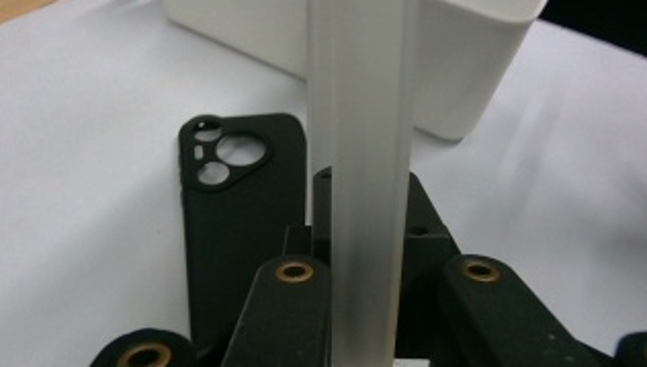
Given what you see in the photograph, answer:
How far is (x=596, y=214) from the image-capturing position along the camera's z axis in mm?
276

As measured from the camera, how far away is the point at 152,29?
35.8cm

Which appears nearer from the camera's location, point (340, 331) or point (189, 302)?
point (340, 331)

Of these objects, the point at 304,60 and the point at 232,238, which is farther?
the point at 304,60

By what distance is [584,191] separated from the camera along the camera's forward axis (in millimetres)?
288

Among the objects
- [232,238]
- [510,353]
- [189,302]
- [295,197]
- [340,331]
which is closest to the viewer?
[510,353]

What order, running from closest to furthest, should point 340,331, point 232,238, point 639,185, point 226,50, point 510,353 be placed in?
point 510,353, point 340,331, point 232,238, point 639,185, point 226,50

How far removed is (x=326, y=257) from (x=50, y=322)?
170mm

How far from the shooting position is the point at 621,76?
1.273 feet

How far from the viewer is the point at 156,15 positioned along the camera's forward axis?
373 mm

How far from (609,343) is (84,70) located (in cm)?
36.3

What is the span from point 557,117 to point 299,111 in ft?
0.64

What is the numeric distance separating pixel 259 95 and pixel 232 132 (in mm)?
54

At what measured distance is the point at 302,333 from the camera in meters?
0.06

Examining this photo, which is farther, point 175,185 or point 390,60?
point 175,185

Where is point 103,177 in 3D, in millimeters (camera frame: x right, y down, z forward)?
(-126, -4, 253)

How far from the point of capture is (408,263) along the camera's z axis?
8.4cm

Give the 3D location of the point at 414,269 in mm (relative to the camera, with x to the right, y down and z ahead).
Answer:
(17, 16, 84)

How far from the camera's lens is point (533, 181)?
28.9 cm

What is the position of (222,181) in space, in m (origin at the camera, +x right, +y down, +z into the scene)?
(-0.056, -0.001, 0.245)

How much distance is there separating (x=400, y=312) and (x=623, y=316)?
207 millimetres

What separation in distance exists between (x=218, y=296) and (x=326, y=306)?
147 mm

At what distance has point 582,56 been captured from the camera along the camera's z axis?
15.89 inches
